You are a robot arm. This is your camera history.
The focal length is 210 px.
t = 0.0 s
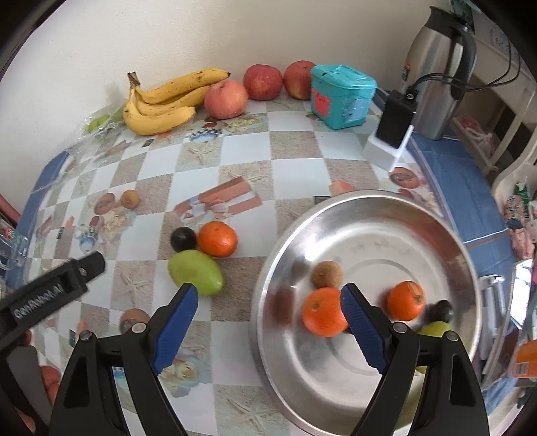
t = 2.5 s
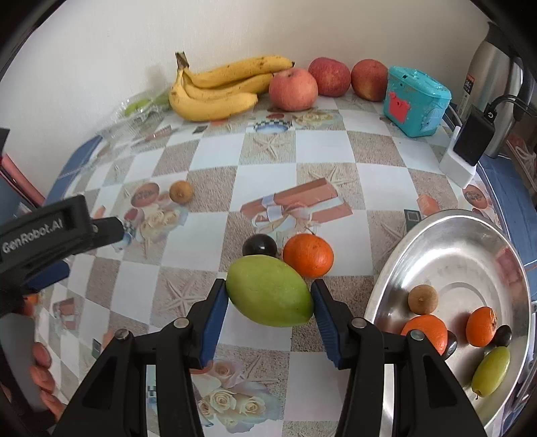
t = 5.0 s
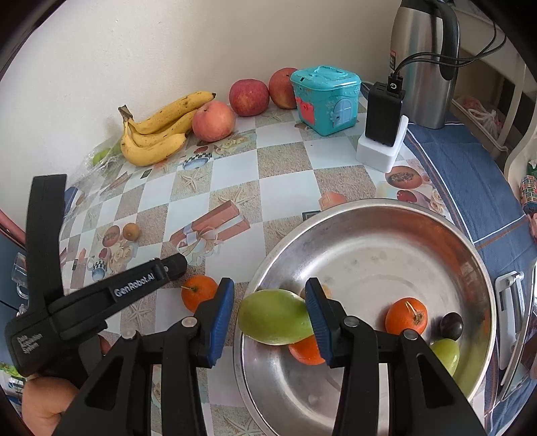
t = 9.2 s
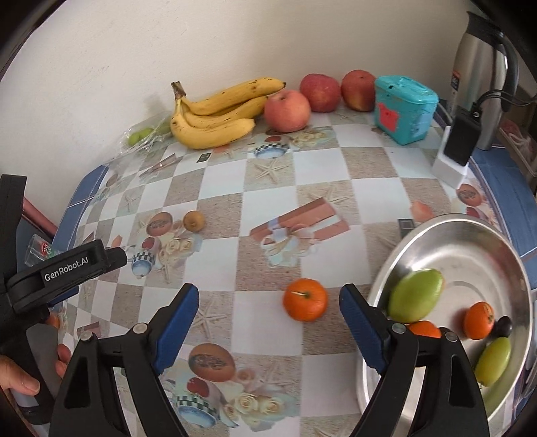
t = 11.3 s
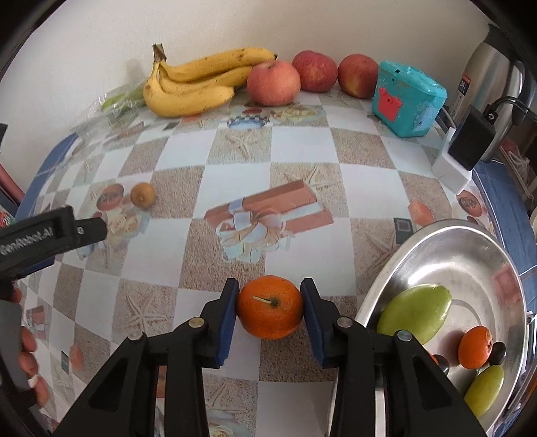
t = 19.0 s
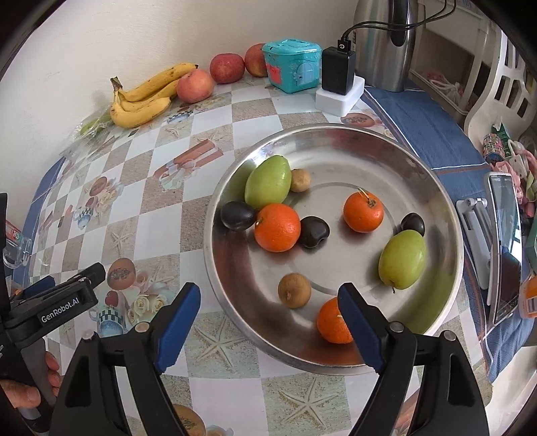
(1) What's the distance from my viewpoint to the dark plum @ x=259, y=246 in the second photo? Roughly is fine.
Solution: Relative to the camera, the dark plum @ x=259, y=246 in the second photo sits at a depth of 154 mm.
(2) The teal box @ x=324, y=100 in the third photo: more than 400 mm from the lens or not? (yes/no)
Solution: no
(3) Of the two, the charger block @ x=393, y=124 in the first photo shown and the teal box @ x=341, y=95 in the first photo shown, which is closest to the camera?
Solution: Between the charger block @ x=393, y=124 in the first photo shown and the teal box @ x=341, y=95 in the first photo shown, the lens is nearest to the charger block.
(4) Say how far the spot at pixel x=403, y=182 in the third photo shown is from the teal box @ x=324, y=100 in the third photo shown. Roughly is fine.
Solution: The segment joining the spot at pixel x=403, y=182 in the third photo shown and the teal box @ x=324, y=100 in the third photo shown has a length of 139 mm.
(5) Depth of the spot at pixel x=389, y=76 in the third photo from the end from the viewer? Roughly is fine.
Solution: The z-distance from the camera to the spot at pixel x=389, y=76 in the third photo from the end is 192 mm.
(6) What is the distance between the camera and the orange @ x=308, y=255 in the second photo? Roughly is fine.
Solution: Judging by eye, the orange @ x=308, y=255 in the second photo is 136 mm from the camera.
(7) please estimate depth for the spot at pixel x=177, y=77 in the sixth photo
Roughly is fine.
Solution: The distance from the camera to the spot at pixel x=177, y=77 in the sixth photo is 310 mm.
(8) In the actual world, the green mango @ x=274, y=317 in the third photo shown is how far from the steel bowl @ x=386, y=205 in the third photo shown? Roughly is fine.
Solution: The green mango @ x=274, y=317 in the third photo shown and the steel bowl @ x=386, y=205 in the third photo shown are 134 mm apart.
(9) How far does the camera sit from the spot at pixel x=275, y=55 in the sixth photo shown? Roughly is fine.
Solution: Measured from the camera, the spot at pixel x=275, y=55 in the sixth photo shown is 230 mm away.
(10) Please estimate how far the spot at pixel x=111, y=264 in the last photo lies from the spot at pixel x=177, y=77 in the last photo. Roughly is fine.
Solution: The distance separating the spot at pixel x=111, y=264 in the last photo and the spot at pixel x=177, y=77 in the last photo is roughly 380 mm.
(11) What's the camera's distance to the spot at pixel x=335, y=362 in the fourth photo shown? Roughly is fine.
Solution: The distance between the camera and the spot at pixel x=335, y=362 in the fourth photo shown comes out to 144 mm.
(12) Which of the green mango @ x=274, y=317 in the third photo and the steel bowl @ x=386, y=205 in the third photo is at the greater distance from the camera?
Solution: Measured from the camera, the farther of the green mango @ x=274, y=317 in the third photo and the steel bowl @ x=386, y=205 in the third photo is the steel bowl.
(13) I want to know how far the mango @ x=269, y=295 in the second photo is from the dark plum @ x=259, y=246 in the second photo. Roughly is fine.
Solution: From the mango @ x=269, y=295 in the second photo to the dark plum @ x=259, y=246 in the second photo it is 60 mm.
